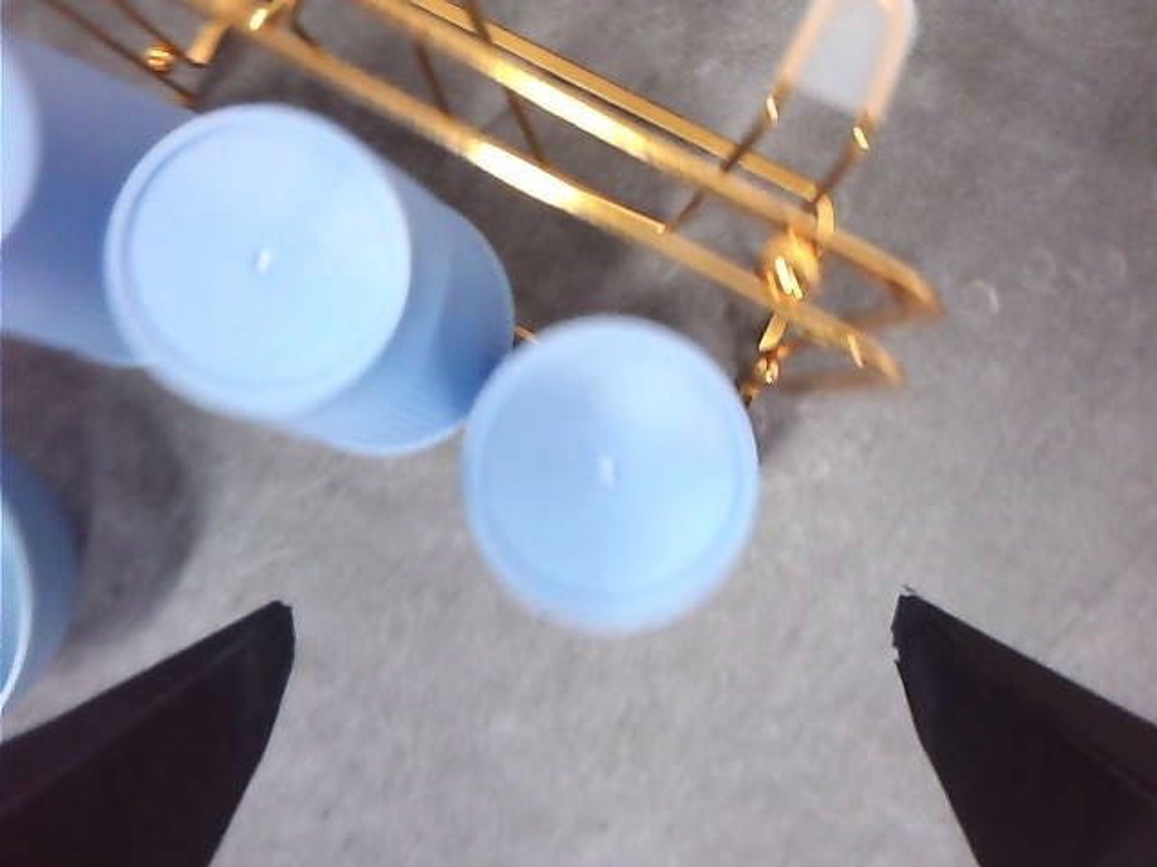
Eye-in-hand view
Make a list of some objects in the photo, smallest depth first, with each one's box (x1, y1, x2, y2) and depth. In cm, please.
light blue plastic cup: [105, 105, 513, 455]; 15.2 cm
light blue plastic cup: [463, 316, 759, 632]; 15.2 cm
light blue plastic cup: [0, 31, 190, 365]; 16.4 cm
light blue plastic cup: [0, 450, 78, 708]; 26.1 cm

